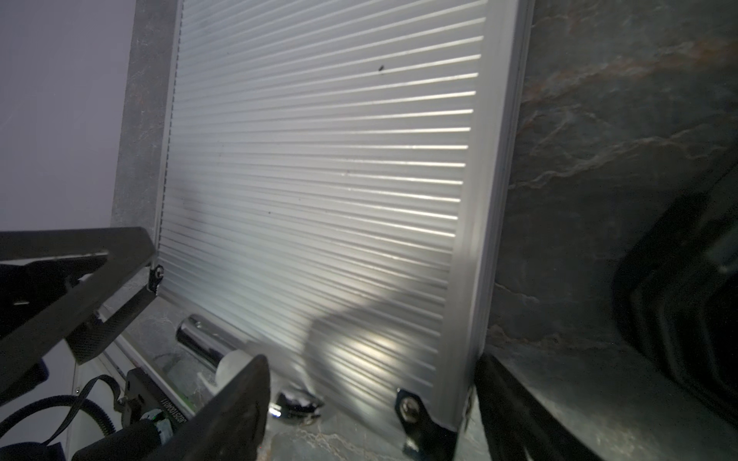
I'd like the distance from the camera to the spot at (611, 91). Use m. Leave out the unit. 0.11
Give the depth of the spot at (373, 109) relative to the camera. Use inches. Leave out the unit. 5
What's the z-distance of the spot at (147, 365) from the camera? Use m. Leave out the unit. 0.31
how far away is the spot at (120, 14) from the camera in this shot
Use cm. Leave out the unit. 39
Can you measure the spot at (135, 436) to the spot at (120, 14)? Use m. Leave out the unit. 0.53
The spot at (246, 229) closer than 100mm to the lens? no
